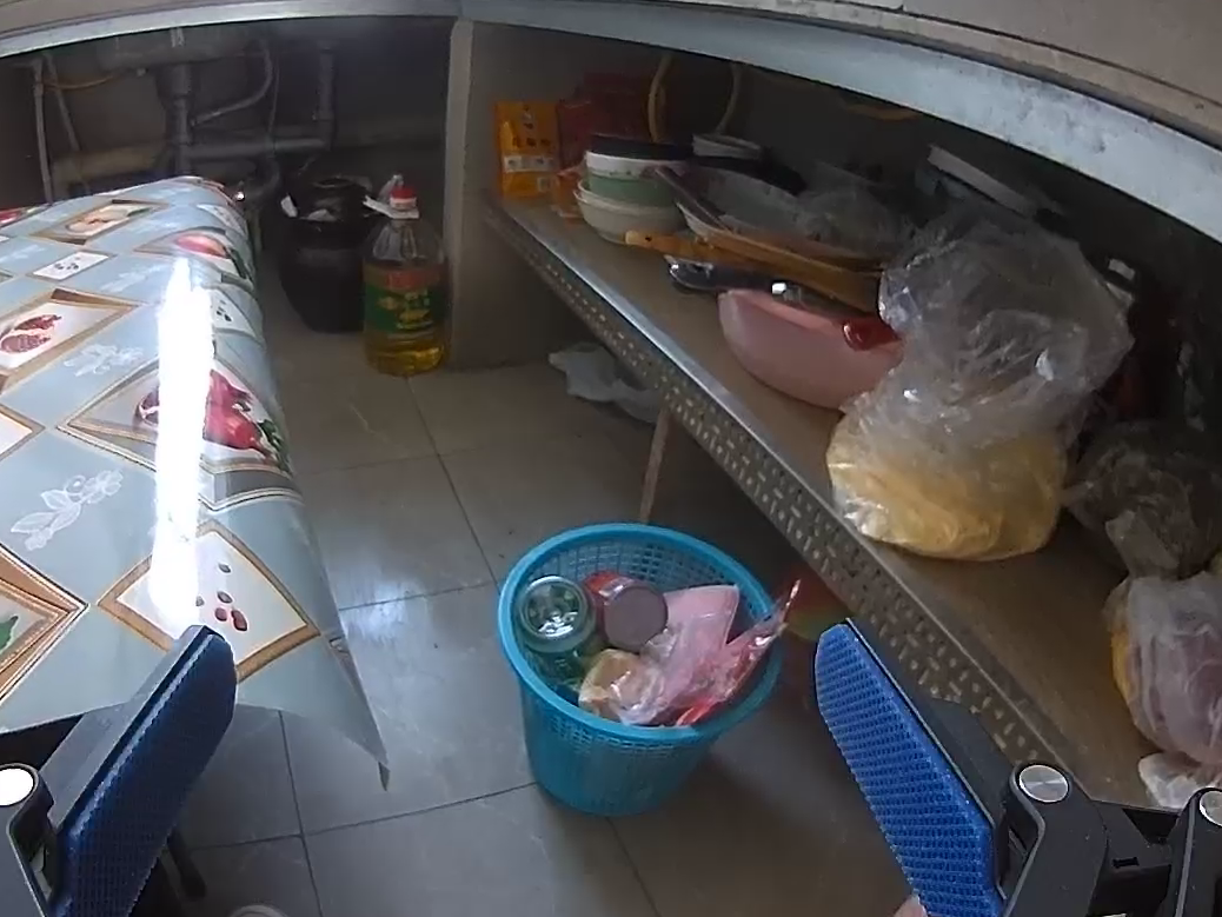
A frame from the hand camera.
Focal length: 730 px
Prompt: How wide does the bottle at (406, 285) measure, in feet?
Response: Around 0.5 ft across.

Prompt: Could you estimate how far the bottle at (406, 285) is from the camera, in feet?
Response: That's 4.2 ft.

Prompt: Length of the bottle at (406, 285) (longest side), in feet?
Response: Looks like 1.2 ft.

